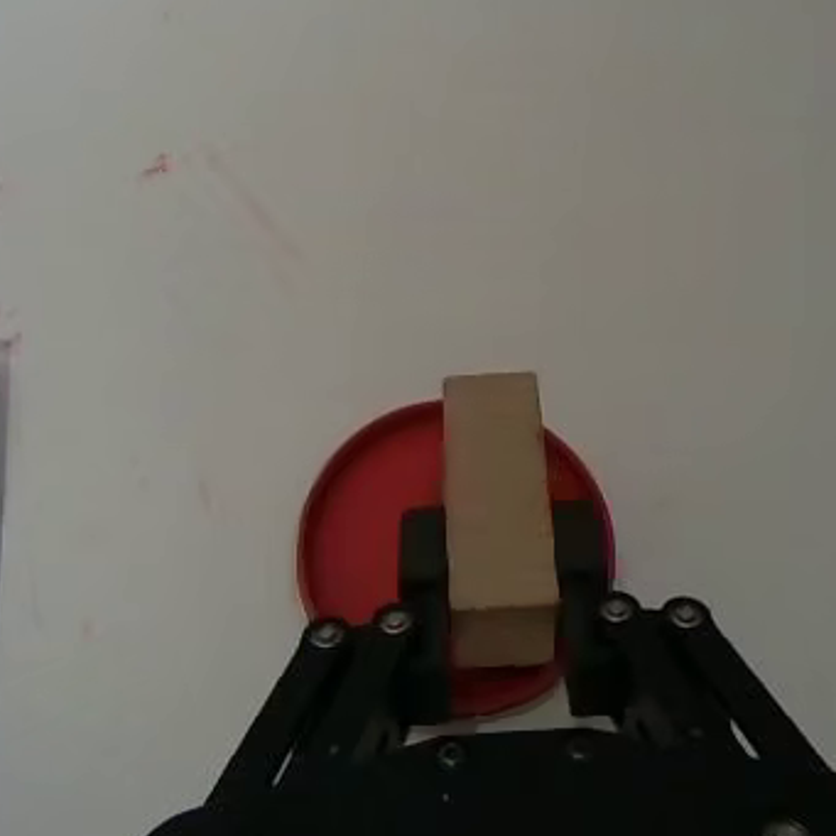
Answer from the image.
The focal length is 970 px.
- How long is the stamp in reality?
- I'd put the stamp at 50 mm.
